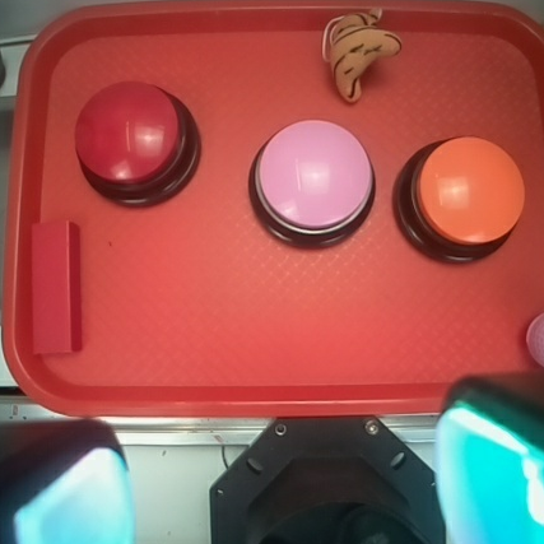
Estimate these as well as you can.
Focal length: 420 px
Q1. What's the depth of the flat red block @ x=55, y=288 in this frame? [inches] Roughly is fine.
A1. Depth: 11 in.

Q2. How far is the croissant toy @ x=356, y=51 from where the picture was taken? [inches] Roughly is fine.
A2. The camera is 11 in from the croissant toy @ x=356, y=51.

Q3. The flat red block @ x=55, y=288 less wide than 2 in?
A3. Yes.

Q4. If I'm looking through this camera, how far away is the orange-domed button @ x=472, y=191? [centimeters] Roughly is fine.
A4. About 26 cm from the camera.

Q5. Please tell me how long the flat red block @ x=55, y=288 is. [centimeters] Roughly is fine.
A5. Roughly 9 cm at its longest.

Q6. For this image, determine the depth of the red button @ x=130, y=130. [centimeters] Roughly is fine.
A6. 26 cm or so.

